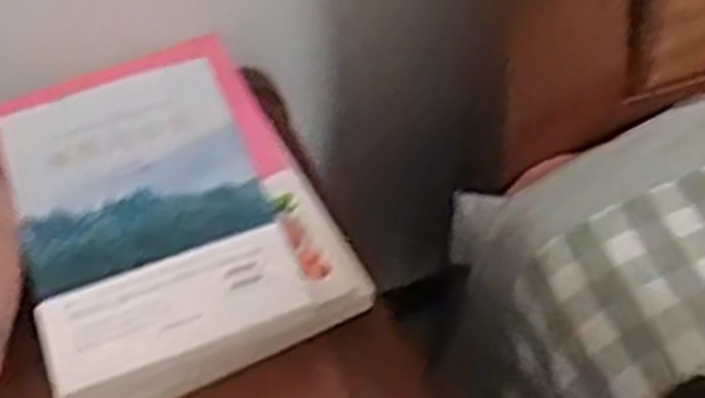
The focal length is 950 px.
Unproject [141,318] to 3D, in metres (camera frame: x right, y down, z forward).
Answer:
(-0.116, 0.066, 0.522)

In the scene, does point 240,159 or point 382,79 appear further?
point 382,79

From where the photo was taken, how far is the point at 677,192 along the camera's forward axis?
61.2 cm

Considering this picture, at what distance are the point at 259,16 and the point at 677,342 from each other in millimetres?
386

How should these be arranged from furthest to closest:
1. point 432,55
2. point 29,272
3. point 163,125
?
point 432,55, point 163,125, point 29,272

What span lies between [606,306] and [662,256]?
0.049 meters

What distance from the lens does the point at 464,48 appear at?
70.5 cm

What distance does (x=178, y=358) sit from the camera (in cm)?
51.5

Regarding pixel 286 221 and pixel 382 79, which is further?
pixel 382 79

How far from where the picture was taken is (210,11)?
2.413 feet

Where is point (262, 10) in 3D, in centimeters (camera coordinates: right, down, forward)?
(-6.9, -14.6, 73.4)

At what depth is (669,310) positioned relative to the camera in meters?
0.570

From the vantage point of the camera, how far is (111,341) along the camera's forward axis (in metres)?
0.514

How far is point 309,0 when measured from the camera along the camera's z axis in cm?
72.6

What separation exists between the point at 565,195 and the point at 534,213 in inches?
0.93

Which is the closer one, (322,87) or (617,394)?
(617,394)

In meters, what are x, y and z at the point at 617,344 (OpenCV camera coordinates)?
(0.156, 0.086, 0.569)

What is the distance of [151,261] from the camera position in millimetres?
549

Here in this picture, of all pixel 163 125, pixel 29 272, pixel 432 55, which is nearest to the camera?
pixel 29 272

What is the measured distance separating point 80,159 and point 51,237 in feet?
0.199

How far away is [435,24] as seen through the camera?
701 mm

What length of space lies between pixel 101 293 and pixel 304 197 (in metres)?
0.138

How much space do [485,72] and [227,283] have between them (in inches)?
11.24
